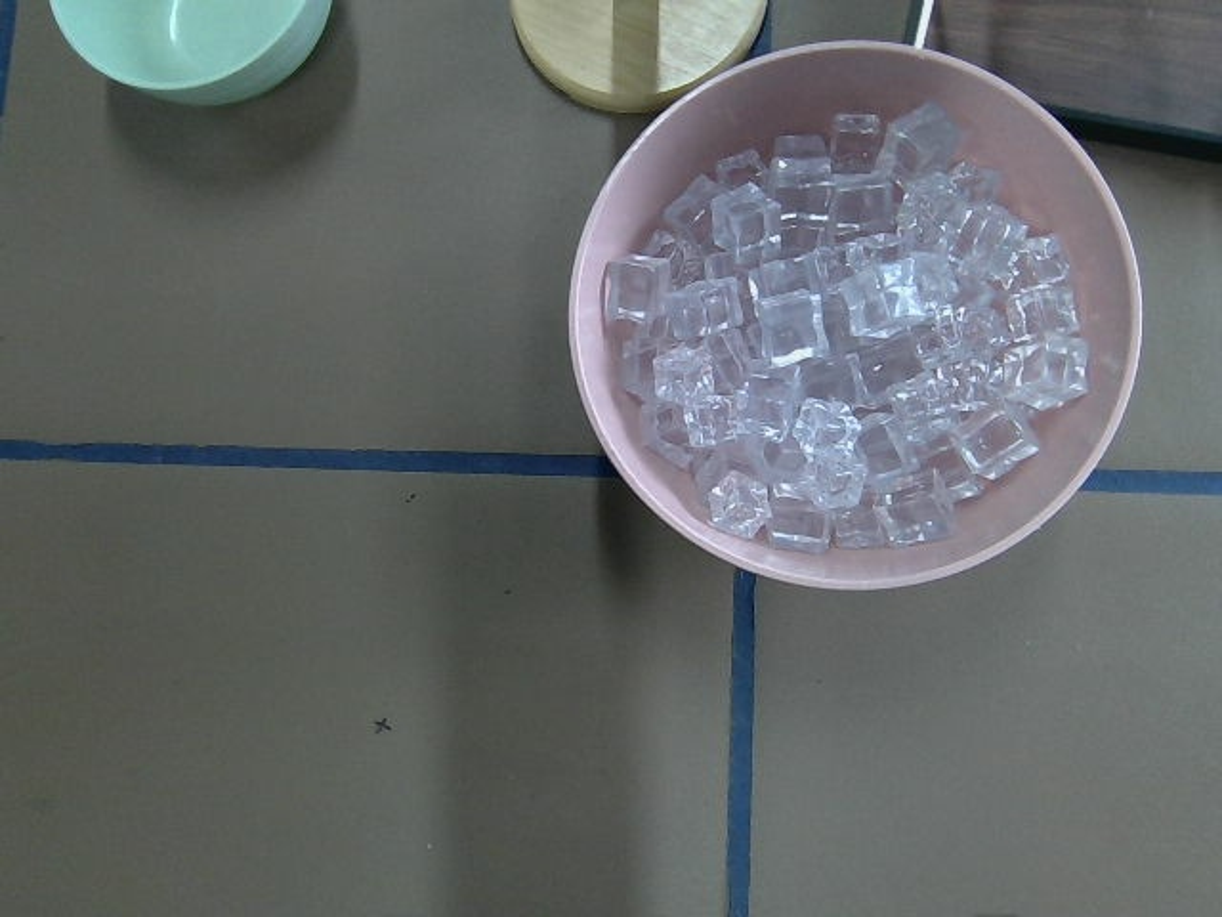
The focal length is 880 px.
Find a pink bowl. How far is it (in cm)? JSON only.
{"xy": [791, 90], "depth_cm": 34.6}
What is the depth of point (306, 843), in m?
0.413
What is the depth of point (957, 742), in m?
0.392
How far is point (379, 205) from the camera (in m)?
0.444
